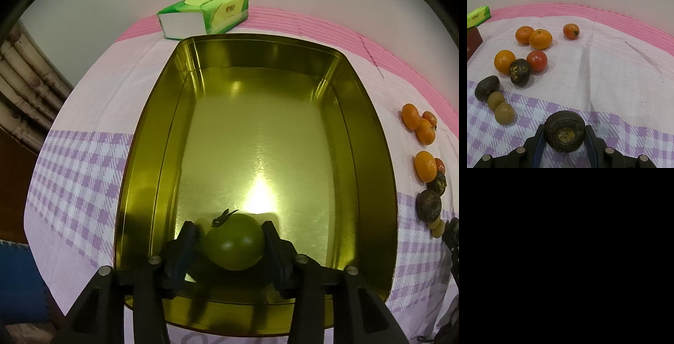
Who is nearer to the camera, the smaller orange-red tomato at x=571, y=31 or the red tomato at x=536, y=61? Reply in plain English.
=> In this photo, of the smaller orange-red tomato at x=571, y=31 and the red tomato at x=536, y=61, the one closer to the camera is the red tomato.
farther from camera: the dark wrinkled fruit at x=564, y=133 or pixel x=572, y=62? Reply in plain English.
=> Of the pair the dark wrinkled fruit at x=564, y=133 and pixel x=572, y=62, the one farther out is pixel x=572, y=62.
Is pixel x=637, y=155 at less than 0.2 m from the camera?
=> Yes.
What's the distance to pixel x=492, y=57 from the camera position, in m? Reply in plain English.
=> By my estimate, pixel x=492, y=57 is 0.189 m from the camera.
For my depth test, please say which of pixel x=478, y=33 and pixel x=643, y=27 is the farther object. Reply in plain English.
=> Comparing pixel x=643, y=27 and pixel x=478, y=33, the more distant object is pixel x=643, y=27.
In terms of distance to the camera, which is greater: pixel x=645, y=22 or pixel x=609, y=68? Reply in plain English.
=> Of pixel x=645, y=22 and pixel x=609, y=68, the one farther from the camera is pixel x=645, y=22.
